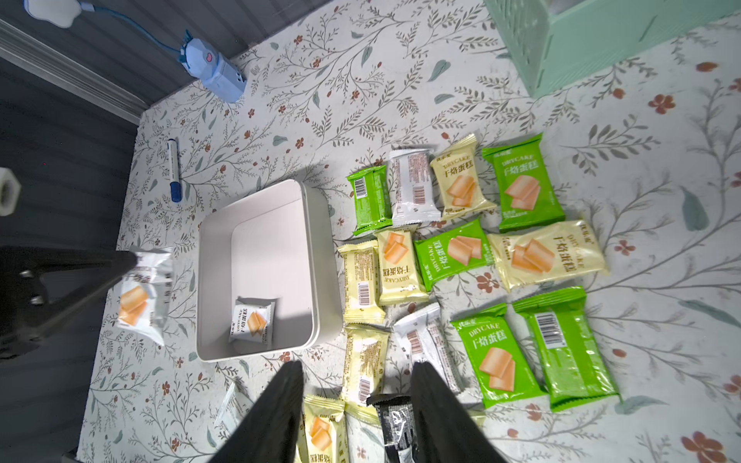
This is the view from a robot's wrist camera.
Q: Suppose the pale yellow packet near (554, 253) and the white cookie packet near (251, 315) were aligned directly in front of the lens, one behind the other. Which would hide the other, the white cookie packet near (251, 315) or the pale yellow packet near (554, 253)?
A. the white cookie packet B. the pale yellow packet
A: B
Q: To tow the pale yellow packet near (554, 253) farther from the white cookie packet near (251, 315), which way should the robot drag it, left or right?
A. left B. right
A: B
Q: Would a stick that only spans the distance from the camera to the pale yellow packet near (554, 253) be long enough to touch the white cookie packet near (251, 315) from the camera?
A. yes B. no
A: B
Q: If columns are counted from the image's right edge, is the pale yellow packet near (554, 253)'s column number minus the white cookie packet near (251, 315)'s positive or negative?
A. negative B. positive
A: A
